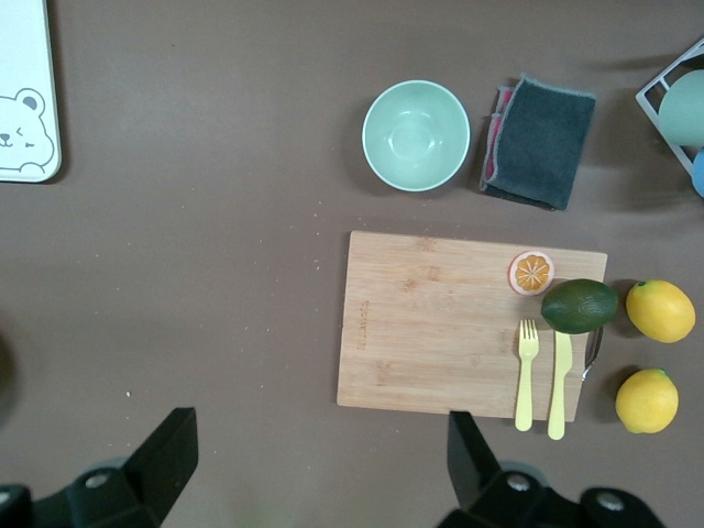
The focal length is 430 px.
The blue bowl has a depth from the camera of 0.507 m.
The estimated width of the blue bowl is 0.119 m.
